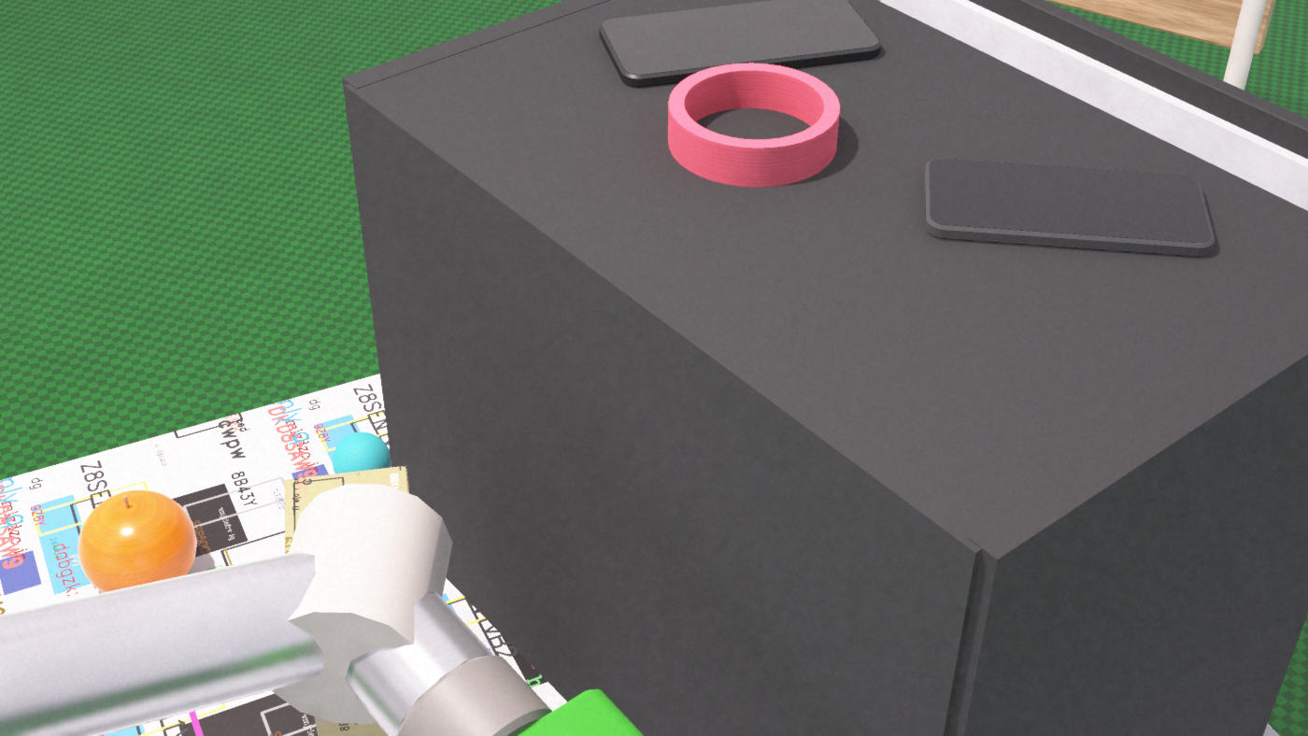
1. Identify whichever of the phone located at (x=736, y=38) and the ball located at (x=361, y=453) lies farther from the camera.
The ball
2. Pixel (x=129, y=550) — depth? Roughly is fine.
Approximately 1.07 meters
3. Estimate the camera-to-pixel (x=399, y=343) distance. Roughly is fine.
Approximately 1.04 meters
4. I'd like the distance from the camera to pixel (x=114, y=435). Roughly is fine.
Approximately 2.31 meters
